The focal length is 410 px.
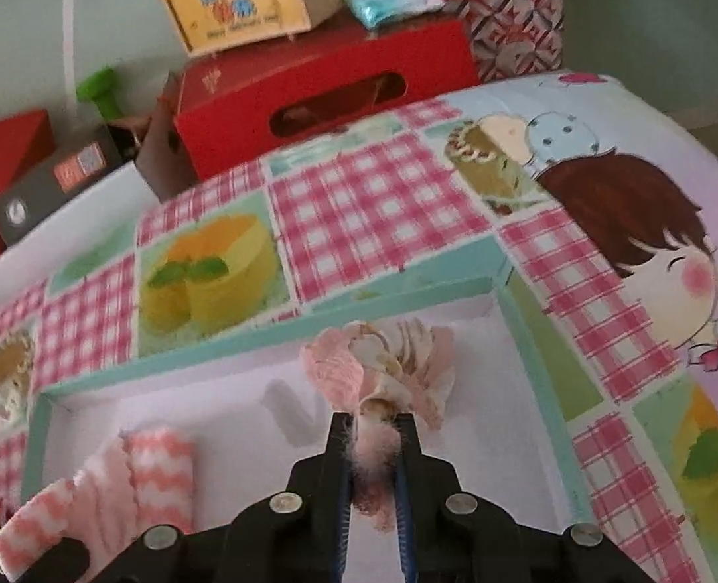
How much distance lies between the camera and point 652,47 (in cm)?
65.0

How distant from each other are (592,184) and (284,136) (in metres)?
0.299

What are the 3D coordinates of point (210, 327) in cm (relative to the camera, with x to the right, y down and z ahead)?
(-9.1, 2.1, 23.8)

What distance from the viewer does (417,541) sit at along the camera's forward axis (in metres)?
0.067

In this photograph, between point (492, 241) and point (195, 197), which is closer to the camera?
point (492, 241)

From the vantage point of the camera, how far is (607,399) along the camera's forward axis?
156 millimetres

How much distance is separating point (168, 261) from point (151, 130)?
8.34 inches

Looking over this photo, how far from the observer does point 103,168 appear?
0.346 m

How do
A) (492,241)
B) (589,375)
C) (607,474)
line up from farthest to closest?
(492,241) → (589,375) → (607,474)

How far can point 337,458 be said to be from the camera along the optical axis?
0.312ft

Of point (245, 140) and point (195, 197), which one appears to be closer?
point (195, 197)

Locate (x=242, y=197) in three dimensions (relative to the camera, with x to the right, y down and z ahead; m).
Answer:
(-0.090, -0.073, 0.303)

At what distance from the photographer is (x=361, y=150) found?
0.998 feet

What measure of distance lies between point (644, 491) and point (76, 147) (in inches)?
20.17

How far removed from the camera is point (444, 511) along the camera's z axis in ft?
0.237

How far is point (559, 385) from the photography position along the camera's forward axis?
167 millimetres

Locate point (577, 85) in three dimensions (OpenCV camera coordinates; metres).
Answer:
(0.203, -0.198, 0.309)

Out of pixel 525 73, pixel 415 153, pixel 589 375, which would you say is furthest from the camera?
pixel 525 73

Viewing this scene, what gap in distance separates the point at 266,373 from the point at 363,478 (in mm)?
115

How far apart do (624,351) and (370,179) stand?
19.8 centimetres

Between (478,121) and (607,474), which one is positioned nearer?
(607,474)

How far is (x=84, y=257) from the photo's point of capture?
32.2 centimetres

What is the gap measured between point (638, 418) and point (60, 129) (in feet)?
2.669
